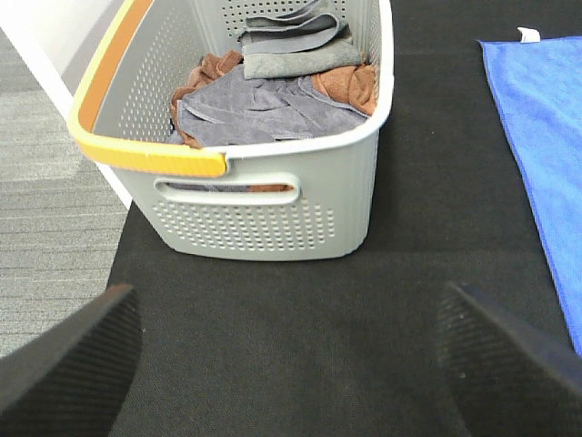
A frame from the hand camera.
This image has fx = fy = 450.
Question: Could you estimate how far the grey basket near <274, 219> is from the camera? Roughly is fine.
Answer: 40cm

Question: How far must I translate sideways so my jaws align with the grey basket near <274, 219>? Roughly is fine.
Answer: 1cm left

